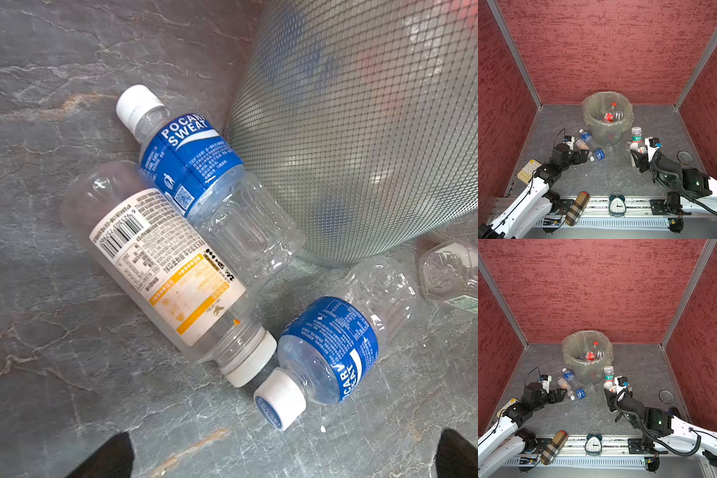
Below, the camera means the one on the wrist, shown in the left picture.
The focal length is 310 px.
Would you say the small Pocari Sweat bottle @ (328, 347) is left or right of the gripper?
Right

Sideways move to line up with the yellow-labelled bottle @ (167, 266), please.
6.6 centimetres left

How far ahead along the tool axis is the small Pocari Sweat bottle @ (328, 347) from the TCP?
10.1 centimetres

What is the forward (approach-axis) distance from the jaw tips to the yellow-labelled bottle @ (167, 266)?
10.1 centimetres

